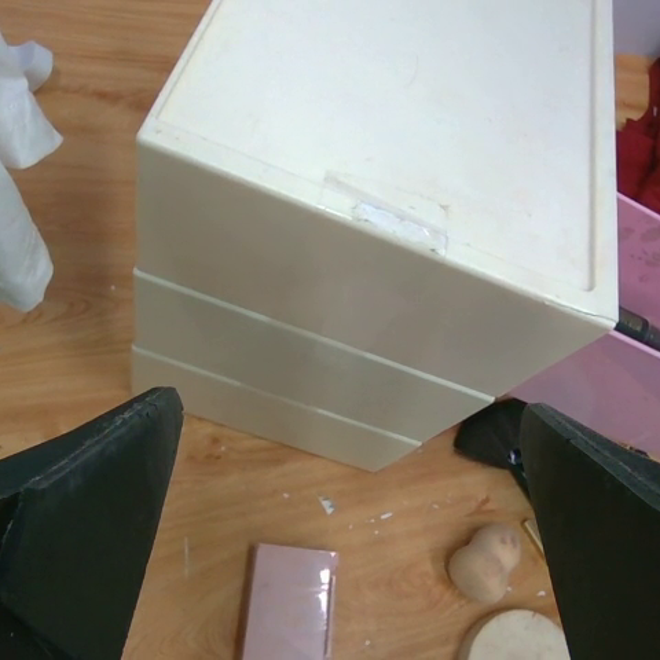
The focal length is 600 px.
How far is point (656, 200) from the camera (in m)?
0.605
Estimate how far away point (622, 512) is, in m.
0.093
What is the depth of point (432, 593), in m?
0.390
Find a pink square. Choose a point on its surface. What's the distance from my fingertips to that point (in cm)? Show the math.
Where the fingertips would meet: at (348, 410), depth: about 14.9 cm
Pink square: at (289, 601), depth: about 35.0 cm
Forward = object depth - fingertip depth = 35.0 - 14.9 = 20.1 cm
Right of the fingertips: about -3.6 cm
Down from the fingertips: about 13.8 cm
Distance = sqrt(forward^2 + right^2 + down^2) = sqrt(20.1^2 + (-3.6)^2 + 13.8^2) = 24.6 cm
